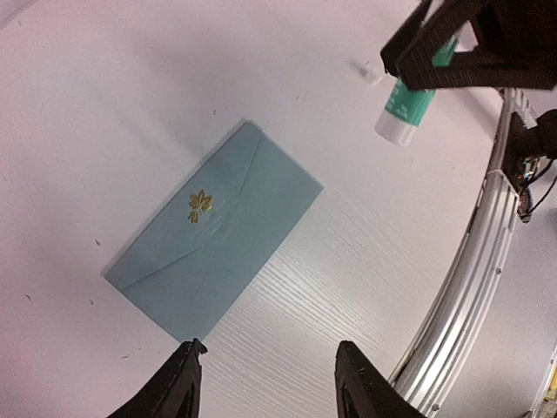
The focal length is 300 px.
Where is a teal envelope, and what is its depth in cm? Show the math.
Pixel: (184, 270)
Opposite edges: (174, 196), (259, 269)
Apparent size = sqrt((259 - 174)**2 + (269 - 196)**2) = 112 px
True size ~ 10.9 cm
Depth = focal length * true size / apparent size = 300 * 10.9 / 112 = 29.2 cm
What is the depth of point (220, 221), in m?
0.286
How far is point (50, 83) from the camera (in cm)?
25.0
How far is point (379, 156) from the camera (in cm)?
35.6
